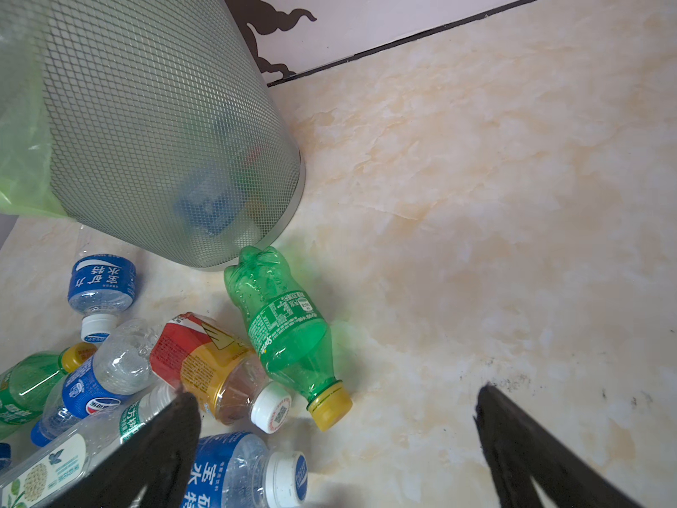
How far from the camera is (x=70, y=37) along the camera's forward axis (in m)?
0.14

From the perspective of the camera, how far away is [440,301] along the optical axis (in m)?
0.25

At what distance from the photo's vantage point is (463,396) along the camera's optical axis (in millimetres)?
220

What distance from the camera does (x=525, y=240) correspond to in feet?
0.80

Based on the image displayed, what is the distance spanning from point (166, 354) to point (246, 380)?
3.14 inches

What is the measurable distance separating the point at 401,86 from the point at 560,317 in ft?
0.99

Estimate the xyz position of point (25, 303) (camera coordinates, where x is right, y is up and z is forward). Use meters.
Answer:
(-0.499, -0.074, 0.452)

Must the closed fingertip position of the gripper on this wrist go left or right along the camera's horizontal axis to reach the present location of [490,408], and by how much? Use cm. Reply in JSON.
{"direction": "right", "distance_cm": 4.8}

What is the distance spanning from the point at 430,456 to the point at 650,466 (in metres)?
0.13

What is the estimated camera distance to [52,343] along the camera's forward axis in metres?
0.40

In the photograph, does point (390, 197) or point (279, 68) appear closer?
point (390, 197)

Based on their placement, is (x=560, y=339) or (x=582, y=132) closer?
(x=560, y=339)

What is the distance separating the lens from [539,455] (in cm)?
6.8

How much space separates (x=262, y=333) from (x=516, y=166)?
274 mm

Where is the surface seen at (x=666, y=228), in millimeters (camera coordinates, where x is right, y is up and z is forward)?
(248, 18, 216)

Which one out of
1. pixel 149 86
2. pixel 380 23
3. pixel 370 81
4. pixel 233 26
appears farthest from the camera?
pixel 380 23

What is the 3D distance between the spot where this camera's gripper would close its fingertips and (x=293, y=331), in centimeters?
13.1

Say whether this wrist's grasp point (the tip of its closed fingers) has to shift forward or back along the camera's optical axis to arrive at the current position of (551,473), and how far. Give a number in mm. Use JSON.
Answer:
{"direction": "back", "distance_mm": 31}

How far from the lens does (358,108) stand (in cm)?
37.3

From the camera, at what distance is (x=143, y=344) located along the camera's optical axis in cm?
28.3

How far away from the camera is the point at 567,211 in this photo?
0.795 feet

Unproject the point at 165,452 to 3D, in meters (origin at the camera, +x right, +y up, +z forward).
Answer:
(-0.047, -0.051, 0.079)

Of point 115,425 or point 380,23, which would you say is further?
point 380,23

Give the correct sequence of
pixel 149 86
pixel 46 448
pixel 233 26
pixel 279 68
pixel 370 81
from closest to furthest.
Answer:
1. pixel 149 86
2. pixel 233 26
3. pixel 46 448
4. pixel 370 81
5. pixel 279 68

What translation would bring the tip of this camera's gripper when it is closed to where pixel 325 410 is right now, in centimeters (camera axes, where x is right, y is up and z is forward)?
(-0.8, -5.7, 11.1)

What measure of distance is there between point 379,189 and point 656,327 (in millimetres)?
237

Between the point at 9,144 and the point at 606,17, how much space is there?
1.734 feet
